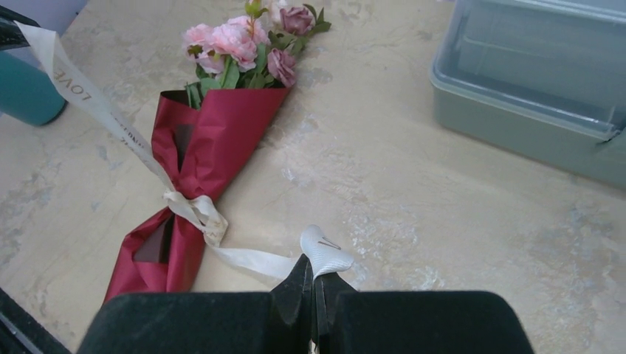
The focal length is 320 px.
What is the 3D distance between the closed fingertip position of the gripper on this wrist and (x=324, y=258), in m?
0.021

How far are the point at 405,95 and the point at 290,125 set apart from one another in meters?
0.170

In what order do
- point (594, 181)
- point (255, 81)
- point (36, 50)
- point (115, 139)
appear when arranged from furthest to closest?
point (115, 139)
point (255, 81)
point (594, 181)
point (36, 50)

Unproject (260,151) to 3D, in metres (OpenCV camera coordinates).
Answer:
(-0.086, -0.043, 0.473)

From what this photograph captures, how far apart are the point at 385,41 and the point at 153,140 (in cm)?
36.5

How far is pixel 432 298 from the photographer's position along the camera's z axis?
0.034 meters

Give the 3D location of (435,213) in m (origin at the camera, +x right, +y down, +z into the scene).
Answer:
(0.143, 0.040, 0.391)

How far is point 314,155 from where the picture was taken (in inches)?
17.78

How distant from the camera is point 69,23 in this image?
0.683m

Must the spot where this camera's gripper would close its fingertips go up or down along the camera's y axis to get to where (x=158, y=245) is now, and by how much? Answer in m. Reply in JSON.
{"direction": "down", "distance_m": 0.044}

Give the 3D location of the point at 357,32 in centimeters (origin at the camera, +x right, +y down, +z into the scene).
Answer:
(6.1, -23.4, 50.1)

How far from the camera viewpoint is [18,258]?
51.4 cm

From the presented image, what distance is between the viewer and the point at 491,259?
0.362 metres

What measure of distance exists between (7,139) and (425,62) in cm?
77.1

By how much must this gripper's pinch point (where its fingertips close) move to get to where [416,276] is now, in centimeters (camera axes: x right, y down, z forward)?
(11.7, 7.7, 22.8)

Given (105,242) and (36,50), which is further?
(105,242)

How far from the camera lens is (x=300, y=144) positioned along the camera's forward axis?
0.462 meters

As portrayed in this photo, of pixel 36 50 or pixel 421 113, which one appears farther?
pixel 421 113

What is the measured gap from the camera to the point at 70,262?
489 millimetres

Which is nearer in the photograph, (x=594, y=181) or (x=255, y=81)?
(x=594, y=181)

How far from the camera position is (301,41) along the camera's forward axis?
0.492 metres

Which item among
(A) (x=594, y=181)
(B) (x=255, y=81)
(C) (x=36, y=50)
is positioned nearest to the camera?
(C) (x=36, y=50)

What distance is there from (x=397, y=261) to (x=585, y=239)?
0.204 meters

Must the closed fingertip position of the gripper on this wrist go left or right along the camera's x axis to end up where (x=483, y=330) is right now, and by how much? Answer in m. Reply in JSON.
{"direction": "right", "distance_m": 0.018}

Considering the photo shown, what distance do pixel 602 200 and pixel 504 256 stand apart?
0.125 metres

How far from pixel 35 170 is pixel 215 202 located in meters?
0.374

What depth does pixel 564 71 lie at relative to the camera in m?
0.250
